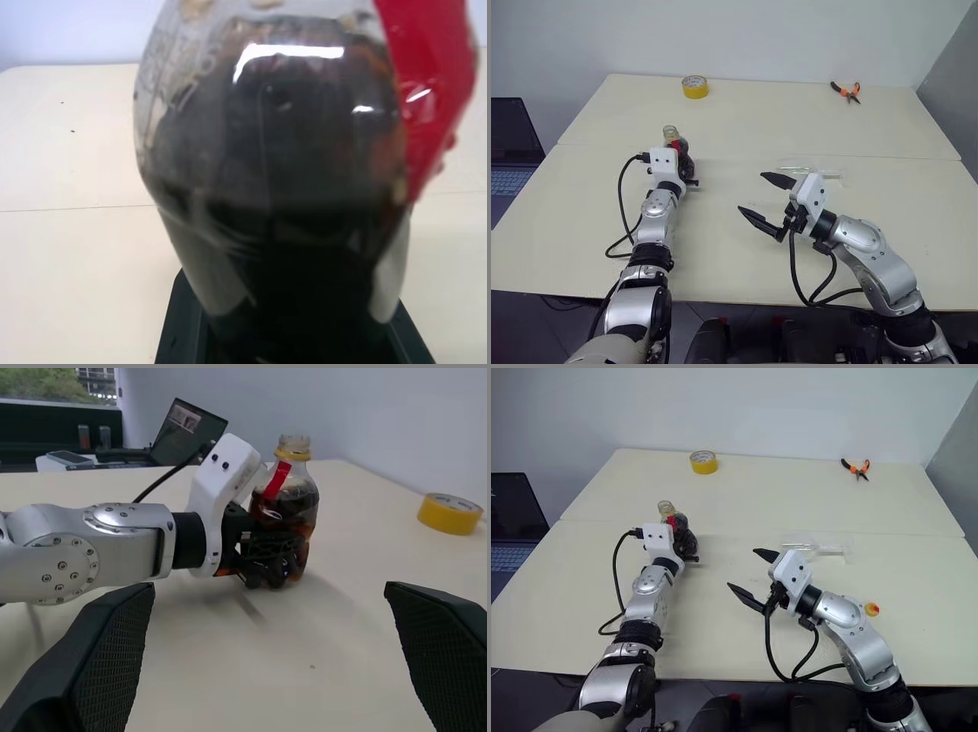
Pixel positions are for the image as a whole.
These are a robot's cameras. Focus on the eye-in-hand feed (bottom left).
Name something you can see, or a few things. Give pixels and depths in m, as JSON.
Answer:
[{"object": "bottle", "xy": [284, 516], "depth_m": 0.311}]

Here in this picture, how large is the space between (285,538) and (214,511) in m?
0.082

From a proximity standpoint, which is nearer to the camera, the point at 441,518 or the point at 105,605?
the point at 105,605

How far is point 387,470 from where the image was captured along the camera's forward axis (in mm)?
732

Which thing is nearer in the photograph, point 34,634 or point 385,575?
point 34,634

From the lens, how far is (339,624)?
0.320 meters

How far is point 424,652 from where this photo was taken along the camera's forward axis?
0.272 ft

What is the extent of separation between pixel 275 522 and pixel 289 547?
0.032m

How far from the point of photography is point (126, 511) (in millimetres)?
247

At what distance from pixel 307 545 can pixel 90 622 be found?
0.295 m

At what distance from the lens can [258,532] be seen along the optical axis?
308 millimetres

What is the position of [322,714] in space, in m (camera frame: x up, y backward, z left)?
(-0.115, -0.236, -0.055)

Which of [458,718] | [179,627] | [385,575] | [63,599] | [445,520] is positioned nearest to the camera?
[458,718]

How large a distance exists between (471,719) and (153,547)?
223mm

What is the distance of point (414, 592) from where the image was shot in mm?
90

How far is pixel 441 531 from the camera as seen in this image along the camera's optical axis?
0.536 meters

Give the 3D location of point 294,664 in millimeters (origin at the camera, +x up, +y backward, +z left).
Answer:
(-91, -272, -40)

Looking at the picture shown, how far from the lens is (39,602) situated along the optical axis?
8.91 inches
